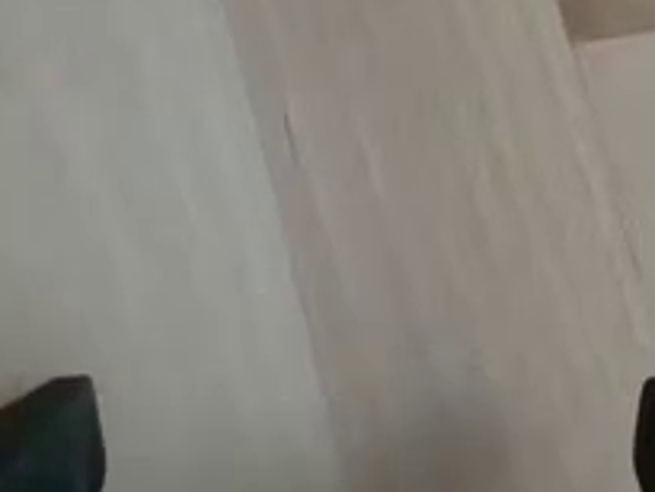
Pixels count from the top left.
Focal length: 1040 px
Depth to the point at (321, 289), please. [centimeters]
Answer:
12.1 cm
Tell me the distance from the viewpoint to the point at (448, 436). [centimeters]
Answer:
12.3 cm
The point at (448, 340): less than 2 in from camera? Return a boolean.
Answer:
false
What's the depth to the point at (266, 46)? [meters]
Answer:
0.125 m
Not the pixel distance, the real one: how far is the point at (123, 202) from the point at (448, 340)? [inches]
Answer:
1.7 in
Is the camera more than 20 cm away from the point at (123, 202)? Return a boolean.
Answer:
false
